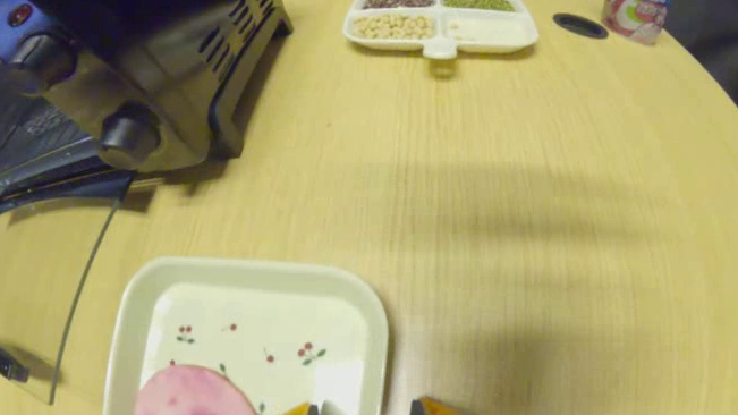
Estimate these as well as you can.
- Point to a white square plate. Don't guess: give "missing" if it isn't shown.
- 263,329
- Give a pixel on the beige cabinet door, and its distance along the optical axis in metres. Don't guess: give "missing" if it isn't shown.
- missing
- How much extra depth does point 249,125 have over the oven seen at 126,47 (metres)? Don't guess: give "missing" if it isn't shown.
- 0.118 meters
- Let me know the depth of the divided snack tray. I need it in metres. Don't guess: give "missing" if it isn't shown.
- 0.259 meters
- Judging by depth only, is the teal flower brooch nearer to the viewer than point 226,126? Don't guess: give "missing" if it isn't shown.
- missing
